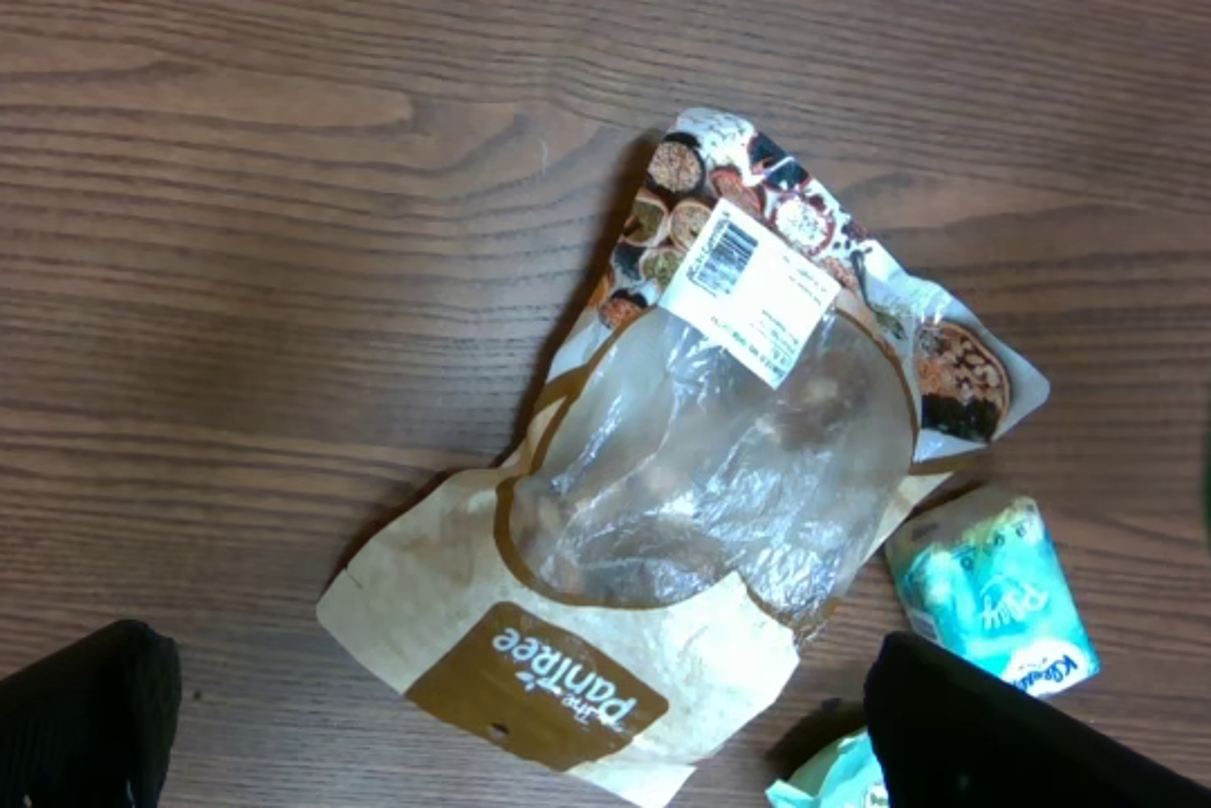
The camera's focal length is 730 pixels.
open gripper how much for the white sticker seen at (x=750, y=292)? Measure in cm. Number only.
4.4

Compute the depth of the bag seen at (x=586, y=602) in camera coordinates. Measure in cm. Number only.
22.1

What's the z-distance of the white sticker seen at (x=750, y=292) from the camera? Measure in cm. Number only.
21.6

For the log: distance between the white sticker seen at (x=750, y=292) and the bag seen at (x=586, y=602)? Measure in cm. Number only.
10.5

